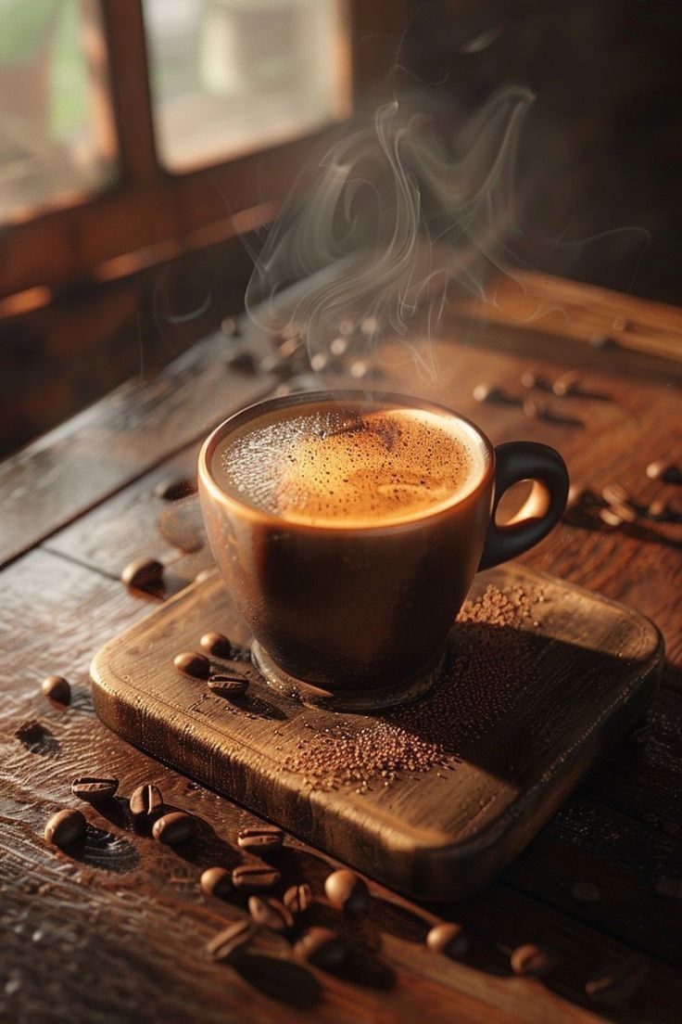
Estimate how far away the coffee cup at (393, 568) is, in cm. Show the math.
Edges: (200, 508), (566, 508)
True span: about 9.7 cm
Span in the image = 566 - 200 = 366 px
Focal length: about 1770 px
Depth = focal length * true span / span in the image = 1770 * 9.7 / 366 = 46.9 cm
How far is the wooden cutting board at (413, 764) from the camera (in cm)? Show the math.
Edges: (90, 689), (654, 689)
True span: about 15.0 cm
Span in the image = 654 - 90 = 564 px
Depth = focal length * true span / span in the image = 1770 * 15.0 / 564 = 47.1 cm
